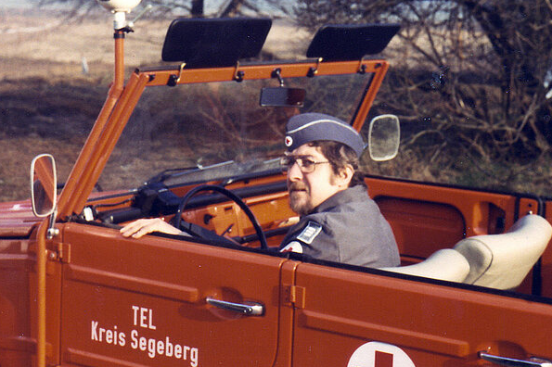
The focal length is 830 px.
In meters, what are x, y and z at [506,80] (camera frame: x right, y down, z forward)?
(2.51, -1.13, 9.20)

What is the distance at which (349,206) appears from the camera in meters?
2.80

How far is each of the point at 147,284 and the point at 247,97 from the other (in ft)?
3.04

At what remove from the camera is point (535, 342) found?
6.90ft

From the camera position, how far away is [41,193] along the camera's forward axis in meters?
2.71

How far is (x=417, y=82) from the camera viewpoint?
30.7 ft

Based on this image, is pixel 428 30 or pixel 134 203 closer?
pixel 134 203

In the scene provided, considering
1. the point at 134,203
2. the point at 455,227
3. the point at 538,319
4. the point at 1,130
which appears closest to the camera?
the point at 538,319

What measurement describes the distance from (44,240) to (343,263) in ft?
3.29

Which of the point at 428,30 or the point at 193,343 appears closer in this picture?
the point at 193,343

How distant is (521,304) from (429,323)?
0.24 metres

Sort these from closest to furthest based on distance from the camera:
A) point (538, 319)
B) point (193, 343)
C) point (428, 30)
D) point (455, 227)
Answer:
point (538, 319), point (193, 343), point (455, 227), point (428, 30)

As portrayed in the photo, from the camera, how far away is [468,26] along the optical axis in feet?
30.4

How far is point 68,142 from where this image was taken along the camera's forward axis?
11373 mm

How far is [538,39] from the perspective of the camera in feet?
29.7

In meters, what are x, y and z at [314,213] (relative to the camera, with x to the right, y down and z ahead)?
(0.13, 0.10, 2.79)

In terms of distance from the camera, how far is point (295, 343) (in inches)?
94.5

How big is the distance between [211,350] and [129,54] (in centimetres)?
1291

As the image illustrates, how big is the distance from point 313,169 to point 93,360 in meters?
0.98

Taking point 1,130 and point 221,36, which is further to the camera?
point 1,130

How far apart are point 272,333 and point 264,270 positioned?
0.61ft

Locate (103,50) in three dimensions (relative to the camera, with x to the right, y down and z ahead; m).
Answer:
(-4.64, -3.58, 22.10)

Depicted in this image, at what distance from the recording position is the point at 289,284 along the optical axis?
94.0 inches
